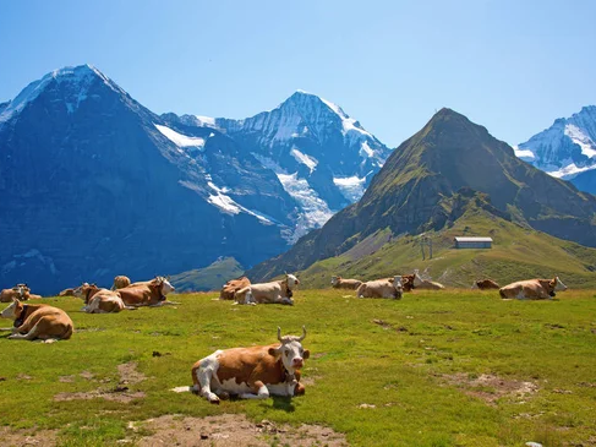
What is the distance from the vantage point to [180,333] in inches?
970

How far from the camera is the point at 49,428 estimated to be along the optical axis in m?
12.5

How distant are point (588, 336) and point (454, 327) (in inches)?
217

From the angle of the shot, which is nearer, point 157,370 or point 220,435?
point 220,435

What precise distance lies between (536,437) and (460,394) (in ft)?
11.4

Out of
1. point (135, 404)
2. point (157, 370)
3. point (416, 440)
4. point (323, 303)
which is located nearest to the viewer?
point (416, 440)

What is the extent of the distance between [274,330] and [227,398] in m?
10.1

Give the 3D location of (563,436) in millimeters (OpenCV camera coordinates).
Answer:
(5750, 4617, 12540)

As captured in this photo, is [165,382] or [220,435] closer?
[220,435]

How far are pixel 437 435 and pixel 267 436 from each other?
145 inches

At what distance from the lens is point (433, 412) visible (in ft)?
46.6

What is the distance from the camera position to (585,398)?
15.4 m

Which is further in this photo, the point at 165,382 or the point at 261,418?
the point at 165,382

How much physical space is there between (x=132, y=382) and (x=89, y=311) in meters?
15.6

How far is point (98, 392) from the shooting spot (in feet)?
50.7

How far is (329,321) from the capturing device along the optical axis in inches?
1129

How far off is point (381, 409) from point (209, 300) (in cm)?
2462

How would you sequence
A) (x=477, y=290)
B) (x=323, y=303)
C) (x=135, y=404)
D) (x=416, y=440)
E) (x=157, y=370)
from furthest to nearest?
(x=477, y=290)
(x=323, y=303)
(x=157, y=370)
(x=135, y=404)
(x=416, y=440)

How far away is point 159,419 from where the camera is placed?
13.4 meters

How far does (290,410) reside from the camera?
46.5 ft

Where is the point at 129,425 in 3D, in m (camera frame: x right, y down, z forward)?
(-3.76, 4.50, 12.76)

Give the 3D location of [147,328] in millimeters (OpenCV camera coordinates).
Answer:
(-6754, 4733, 25719)

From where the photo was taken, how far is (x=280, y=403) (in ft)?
48.5
